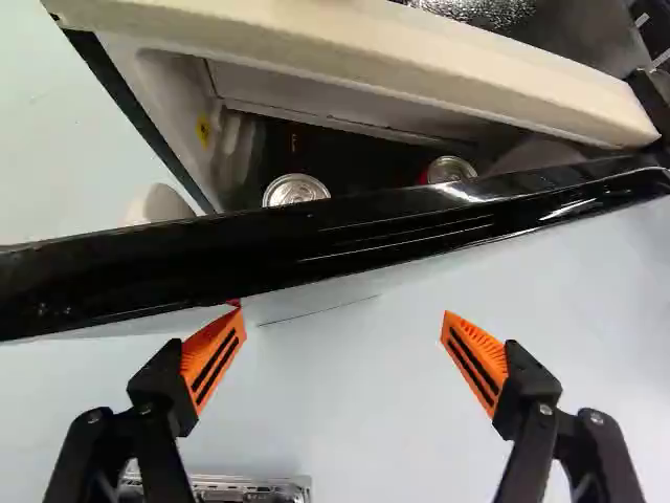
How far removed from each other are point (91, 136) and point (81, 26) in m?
1.124

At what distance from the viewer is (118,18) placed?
0.139m

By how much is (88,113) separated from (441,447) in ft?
5.868

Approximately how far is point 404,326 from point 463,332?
2.741 feet

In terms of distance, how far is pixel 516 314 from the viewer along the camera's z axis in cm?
104.6

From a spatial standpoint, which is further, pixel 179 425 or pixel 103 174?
pixel 103 174

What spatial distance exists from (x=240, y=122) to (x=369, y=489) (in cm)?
106.5

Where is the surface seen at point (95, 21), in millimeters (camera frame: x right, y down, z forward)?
(-150, -145, 140)

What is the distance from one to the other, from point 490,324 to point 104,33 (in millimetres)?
1214

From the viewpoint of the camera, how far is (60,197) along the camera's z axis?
825 millimetres

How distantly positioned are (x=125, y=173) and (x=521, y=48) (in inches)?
46.34

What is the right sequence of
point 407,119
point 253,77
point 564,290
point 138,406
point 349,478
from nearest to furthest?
point 138,406 < point 253,77 < point 407,119 < point 349,478 < point 564,290

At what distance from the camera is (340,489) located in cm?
78.0

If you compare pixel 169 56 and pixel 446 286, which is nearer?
pixel 169 56

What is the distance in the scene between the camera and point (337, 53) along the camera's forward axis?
0.506 ft

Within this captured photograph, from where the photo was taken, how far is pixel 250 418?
780 mm

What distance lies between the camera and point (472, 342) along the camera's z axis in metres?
0.142

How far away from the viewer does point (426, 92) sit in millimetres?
175

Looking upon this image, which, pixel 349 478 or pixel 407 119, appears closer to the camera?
pixel 407 119

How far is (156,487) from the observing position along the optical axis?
0.076 meters

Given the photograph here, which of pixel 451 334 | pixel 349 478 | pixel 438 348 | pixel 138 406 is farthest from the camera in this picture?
pixel 438 348

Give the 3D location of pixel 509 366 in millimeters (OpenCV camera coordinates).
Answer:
(82, 52, 123)

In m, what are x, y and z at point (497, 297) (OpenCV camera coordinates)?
(0.649, 0.148, 1.052)
